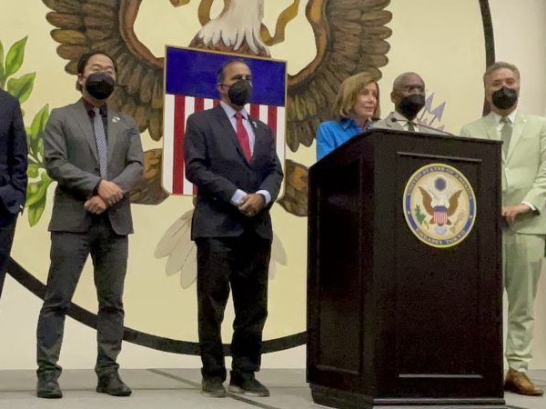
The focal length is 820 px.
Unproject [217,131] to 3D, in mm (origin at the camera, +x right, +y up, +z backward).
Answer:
(-228, 303, -3372)

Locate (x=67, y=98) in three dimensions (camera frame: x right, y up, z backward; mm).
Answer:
(-1176, 609, -4617)

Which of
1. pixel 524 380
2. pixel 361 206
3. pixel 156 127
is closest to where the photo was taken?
pixel 361 206

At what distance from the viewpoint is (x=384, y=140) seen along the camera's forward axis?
2.84 m

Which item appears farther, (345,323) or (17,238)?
(17,238)

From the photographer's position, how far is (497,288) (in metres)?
2.99

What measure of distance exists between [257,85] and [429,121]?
1282 mm

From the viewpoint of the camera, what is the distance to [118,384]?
10.7ft

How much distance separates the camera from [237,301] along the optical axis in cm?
340

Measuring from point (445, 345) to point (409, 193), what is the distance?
1.79ft

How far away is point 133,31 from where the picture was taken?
4.78 m

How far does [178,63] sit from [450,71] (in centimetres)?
196

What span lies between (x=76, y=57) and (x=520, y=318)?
2.77 meters

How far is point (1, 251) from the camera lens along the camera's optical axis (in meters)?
3.08

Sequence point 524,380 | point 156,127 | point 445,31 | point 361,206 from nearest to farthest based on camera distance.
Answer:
point 361,206
point 524,380
point 156,127
point 445,31

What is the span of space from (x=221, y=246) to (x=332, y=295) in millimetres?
518

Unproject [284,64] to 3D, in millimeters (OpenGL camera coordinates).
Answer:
(68, 873, -5116)

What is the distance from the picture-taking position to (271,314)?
16.5ft

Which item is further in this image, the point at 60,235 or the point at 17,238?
the point at 17,238

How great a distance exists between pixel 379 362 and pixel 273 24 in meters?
2.91

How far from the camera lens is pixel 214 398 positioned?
3218 millimetres

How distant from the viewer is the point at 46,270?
4.47 metres

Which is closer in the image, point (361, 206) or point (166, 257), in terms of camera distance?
point (361, 206)
